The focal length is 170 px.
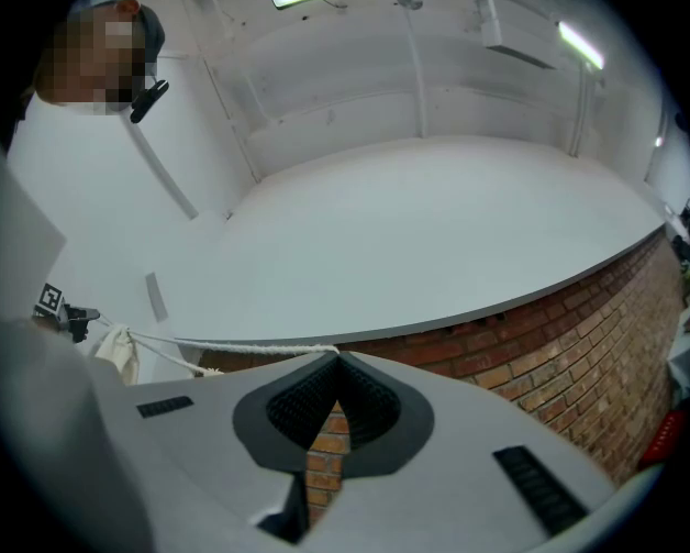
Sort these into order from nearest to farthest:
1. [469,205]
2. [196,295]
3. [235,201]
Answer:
[469,205], [196,295], [235,201]

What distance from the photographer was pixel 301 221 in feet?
2.433

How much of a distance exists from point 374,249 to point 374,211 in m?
0.215

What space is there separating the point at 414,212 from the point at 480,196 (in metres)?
0.337

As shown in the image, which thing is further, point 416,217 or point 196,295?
point 196,295

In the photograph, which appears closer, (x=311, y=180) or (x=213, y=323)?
(x=213, y=323)

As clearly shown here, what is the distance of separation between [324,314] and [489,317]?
51.8 centimetres

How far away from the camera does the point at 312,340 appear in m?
0.422

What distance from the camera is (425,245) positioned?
1.579 ft

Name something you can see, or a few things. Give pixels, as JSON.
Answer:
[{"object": "bag", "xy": [118, 352]}, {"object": "cord", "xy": [247, 350]}]

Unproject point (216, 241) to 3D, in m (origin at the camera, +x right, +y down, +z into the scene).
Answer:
(-0.852, -0.229, 0.920)

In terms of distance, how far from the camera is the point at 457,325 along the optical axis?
17.62 inches

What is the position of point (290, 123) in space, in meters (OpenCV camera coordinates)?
(-0.500, -1.407, 1.137)

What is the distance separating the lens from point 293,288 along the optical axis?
1.701 ft

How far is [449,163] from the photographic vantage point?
30.70 inches

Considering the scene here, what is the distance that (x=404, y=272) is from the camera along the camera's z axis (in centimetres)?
44.9

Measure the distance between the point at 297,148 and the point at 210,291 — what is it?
1.482m

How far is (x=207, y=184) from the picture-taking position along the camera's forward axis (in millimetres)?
874
